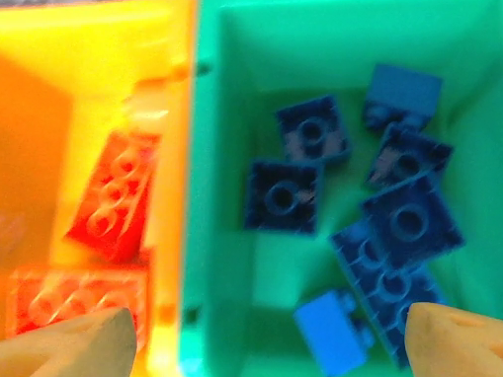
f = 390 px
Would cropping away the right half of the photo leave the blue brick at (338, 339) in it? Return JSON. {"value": "no"}
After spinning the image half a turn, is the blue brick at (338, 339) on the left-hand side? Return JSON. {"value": "yes"}
